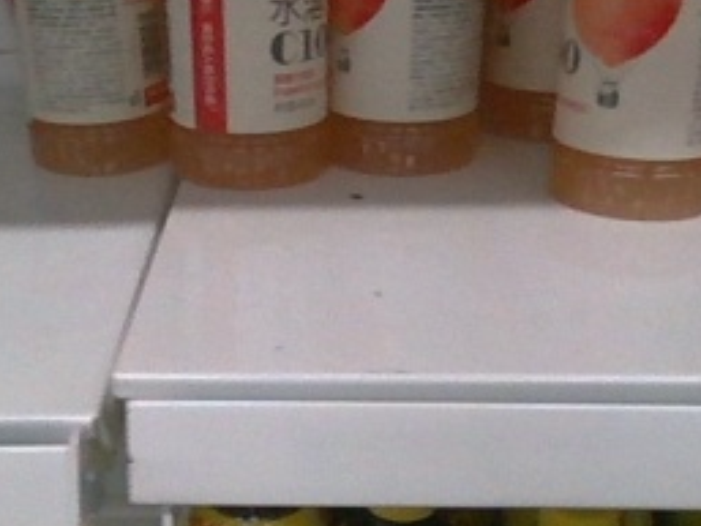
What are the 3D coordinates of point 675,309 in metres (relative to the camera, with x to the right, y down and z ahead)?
(0.097, 0.015, 0.335)

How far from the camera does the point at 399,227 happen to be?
15.37 inches

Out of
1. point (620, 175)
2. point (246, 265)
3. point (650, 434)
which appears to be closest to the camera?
point (650, 434)

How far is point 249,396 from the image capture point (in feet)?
0.961

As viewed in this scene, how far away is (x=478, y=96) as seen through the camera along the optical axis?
1.479 feet

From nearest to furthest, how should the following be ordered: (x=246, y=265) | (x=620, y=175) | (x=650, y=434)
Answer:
(x=650, y=434) → (x=246, y=265) → (x=620, y=175)

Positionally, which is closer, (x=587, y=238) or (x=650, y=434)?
(x=650, y=434)

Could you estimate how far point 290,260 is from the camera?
365 mm

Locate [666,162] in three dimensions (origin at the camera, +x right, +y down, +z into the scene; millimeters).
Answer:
(108, -34, 389)

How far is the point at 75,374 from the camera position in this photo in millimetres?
314

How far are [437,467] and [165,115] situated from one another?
23.2 centimetres

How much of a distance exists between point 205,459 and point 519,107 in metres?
0.251

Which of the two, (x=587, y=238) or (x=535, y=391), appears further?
(x=587, y=238)

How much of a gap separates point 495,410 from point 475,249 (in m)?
0.094

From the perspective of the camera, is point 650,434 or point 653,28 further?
point 653,28

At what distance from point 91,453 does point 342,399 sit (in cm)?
7.0

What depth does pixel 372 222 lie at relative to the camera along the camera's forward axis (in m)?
0.396

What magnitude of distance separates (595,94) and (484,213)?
2.21 inches

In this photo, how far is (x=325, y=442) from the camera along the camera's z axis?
291mm

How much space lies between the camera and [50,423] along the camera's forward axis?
290 millimetres

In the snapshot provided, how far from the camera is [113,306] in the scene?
353mm

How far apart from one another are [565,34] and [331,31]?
91 millimetres

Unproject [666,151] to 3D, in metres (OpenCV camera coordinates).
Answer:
(0.108, -0.037, 0.387)
